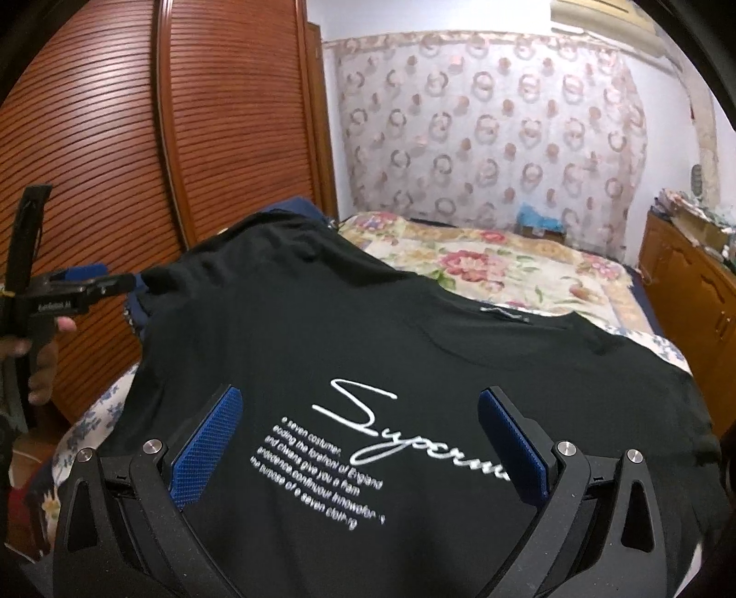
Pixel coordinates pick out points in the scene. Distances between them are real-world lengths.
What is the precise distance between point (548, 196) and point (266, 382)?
6.601 feet

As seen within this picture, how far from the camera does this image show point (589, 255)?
3.328ft

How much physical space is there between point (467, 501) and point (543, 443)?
0.121 m

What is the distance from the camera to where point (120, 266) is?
1.941 feet

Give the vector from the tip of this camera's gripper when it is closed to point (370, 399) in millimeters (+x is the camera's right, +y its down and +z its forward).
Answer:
(8, 44, 103)

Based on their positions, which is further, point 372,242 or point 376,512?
point 372,242

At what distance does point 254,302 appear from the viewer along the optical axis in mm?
277

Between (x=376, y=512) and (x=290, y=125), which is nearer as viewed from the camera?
(x=376, y=512)

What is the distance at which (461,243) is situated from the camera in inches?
46.92

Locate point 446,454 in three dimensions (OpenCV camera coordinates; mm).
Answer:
(64, 109, 180)

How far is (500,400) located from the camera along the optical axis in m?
0.089

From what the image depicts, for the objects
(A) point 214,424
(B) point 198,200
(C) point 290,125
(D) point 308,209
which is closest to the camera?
(A) point 214,424

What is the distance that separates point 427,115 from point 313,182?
1.076 metres

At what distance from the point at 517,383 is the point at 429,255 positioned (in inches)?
37.05

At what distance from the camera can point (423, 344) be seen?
28.3 centimetres

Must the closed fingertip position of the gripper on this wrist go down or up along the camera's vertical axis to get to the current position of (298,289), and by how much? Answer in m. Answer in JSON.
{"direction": "up", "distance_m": 0.053}

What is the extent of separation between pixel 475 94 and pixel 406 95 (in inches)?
19.04

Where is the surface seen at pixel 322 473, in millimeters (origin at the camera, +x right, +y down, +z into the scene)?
(-26, 119, 175)

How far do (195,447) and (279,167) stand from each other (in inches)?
45.69

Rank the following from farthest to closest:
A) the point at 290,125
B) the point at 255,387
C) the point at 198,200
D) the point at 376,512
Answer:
the point at 290,125 > the point at 198,200 > the point at 255,387 > the point at 376,512

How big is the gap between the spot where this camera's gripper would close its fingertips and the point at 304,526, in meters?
0.112

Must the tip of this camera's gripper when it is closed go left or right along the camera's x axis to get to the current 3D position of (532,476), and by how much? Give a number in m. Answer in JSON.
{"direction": "right", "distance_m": 0.048}

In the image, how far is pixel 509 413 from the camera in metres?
0.081

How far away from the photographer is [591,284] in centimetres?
84.3

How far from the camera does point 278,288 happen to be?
11.60 inches

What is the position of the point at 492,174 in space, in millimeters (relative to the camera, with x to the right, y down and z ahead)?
(904, -885, 1632)
